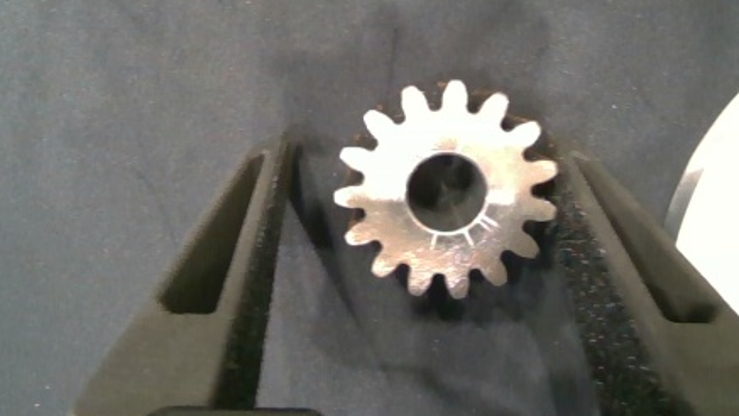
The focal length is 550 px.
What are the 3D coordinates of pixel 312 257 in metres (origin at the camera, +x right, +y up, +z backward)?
(-0.014, -0.012, -0.134)

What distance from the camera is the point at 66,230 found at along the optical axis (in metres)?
0.135

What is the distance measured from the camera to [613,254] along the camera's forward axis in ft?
0.293

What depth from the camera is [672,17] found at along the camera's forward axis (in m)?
0.119

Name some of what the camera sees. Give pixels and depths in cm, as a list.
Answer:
- smaller gear (450,188): 12.3 cm

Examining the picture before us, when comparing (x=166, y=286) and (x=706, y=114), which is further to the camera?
(x=706, y=114)

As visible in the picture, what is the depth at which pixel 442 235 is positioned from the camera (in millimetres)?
117

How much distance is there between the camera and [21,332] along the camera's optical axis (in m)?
0.142

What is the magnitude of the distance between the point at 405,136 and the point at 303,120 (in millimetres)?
27

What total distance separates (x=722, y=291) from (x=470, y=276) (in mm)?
57

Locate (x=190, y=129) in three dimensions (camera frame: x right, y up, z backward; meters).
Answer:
(-0.042, 0.019, -0.128)

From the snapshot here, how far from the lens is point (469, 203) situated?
0.402 feet

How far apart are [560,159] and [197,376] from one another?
0.275ft

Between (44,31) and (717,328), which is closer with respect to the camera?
(717,328)

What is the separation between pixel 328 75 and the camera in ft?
0.407

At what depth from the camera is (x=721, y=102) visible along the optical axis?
0.123 meters

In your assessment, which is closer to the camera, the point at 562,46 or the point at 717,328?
the point at 717,328

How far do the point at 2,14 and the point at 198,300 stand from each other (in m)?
0.093
